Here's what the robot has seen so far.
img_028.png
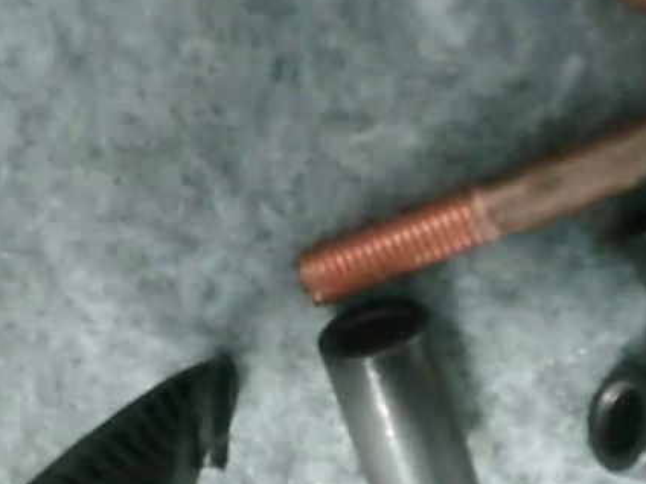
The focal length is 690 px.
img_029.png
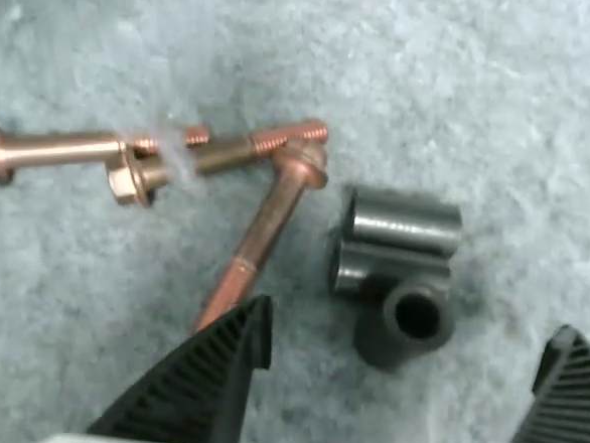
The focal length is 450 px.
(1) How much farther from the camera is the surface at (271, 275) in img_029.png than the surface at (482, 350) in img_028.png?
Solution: 0.023m
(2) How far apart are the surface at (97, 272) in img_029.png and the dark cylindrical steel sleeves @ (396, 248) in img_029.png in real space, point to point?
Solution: ~0.094m
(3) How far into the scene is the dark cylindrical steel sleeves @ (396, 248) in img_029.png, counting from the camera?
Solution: ~0.146m
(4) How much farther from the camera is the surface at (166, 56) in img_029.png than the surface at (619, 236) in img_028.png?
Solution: 0.064m
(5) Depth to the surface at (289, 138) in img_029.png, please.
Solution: ~0.160m
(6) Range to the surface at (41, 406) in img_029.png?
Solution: ~0.127m
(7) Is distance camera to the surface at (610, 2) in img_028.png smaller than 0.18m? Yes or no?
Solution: yes
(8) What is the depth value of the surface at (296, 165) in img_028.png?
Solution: ~0.111m
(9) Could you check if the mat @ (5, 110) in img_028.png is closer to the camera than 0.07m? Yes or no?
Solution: no
